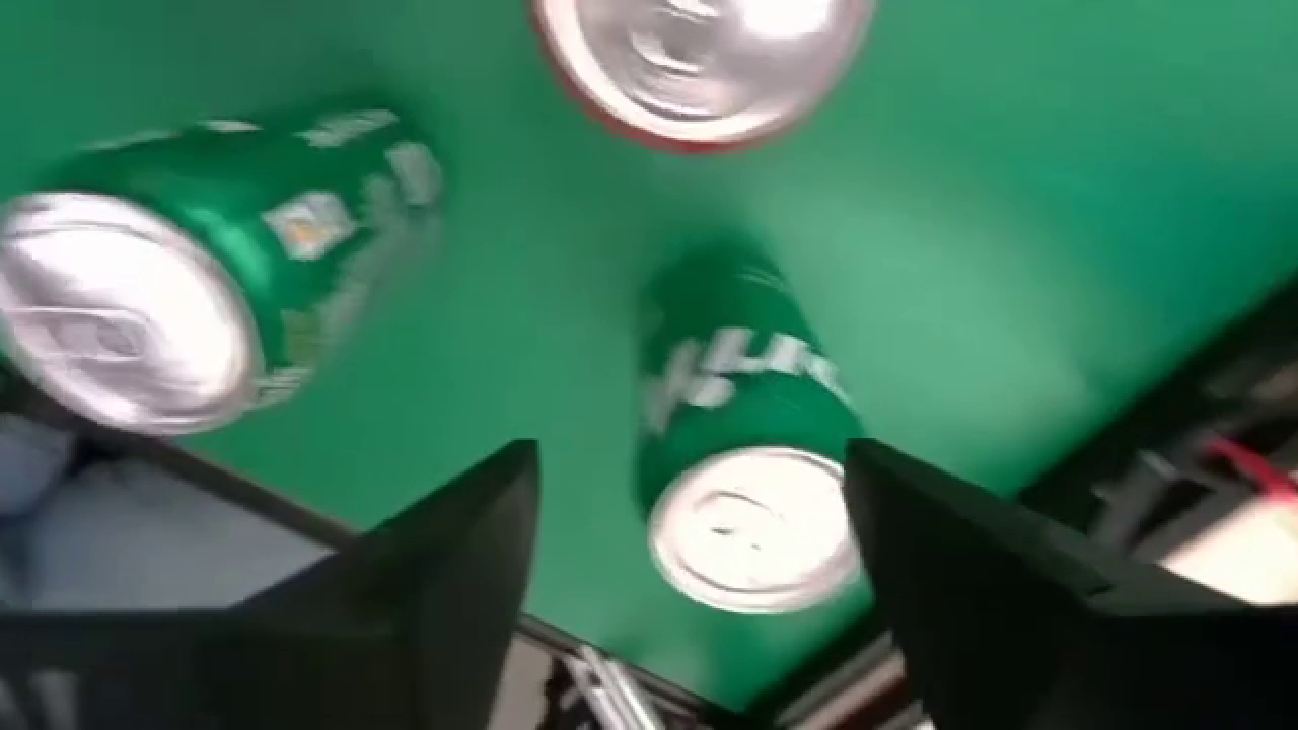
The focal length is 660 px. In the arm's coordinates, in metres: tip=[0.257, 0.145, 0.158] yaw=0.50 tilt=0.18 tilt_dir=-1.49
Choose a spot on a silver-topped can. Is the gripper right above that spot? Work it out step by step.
Silver-topped can: pixel (700, 71)
Going straight down, the gripper lands at: (705, 198)
Gap right in the image ≈ -0.004 m
Gap up in the image ≈ 0.058 m
Image right, in the arm's axes = (cos(yaw), sin(yaw)) = (cos(0.50), sin(0.50)) = (0.878, 0.479)
Image up, in the arm's axes = (-sin(yaw), cos(yaw)) = (-0.479, 0.878)
Move = gap right · image right + gap up · image up = -0.004 · (0.878, 0.479) + 0.058 · (-0.479, 0.878) = (-0.031, 0.049) m
Goal = tip + move = (0.257, 0.145) + (-0.031, 0.049) = (0.226, 0.194) m
Distance to move = √((-0.031)² + 0.049²) = 0.058 m
Lined up (within 0.02 m)? 0.058 ≥ 0.02, so no
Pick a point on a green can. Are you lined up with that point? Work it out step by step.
Green can: pixel (199, 244)
Going straight down, the gripper lands at: (705, 198)
Gap right in the image ≈ -0.102 m
Gap up in the image ≈ 0.025 m, after correcting for the viewing angle (in raw pixels, the point is below the landing spot)
Image right, in the arm's axes = (cos(yaw), sin(yaw)) = (cos(0.50), sin(0.50)) = (0.878, 0.479)
Image up, in the arm's axes = (-sin(yaw), cos(yaw)) = (-0.479, 0.878)
Move = gap right · image right + gap up · image up = -0.102 · (0.878, 0.479) + 0.025 · (-0.479, 0.878) = (-0.102, -0.027) m
Goal = tip + move = (0.257, 0.145) + (-0.102, -0.027) = (0.155, 0.118) m
Distance to move = √((-0.102)² + (-0.027)²) = 0.106 m
Lined up (within 0.02 m)? 0.106 ≥ 0.02, so no
